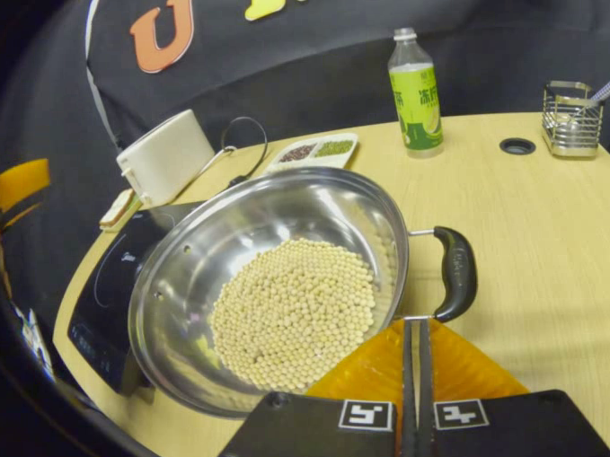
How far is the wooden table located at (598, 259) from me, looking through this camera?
151 mm.
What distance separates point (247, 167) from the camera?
599 mm.
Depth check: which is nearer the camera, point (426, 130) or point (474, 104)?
Point (426, 130).
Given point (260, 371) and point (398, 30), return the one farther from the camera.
Point (398, 30).
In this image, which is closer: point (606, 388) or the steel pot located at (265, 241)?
Point (606, 388).
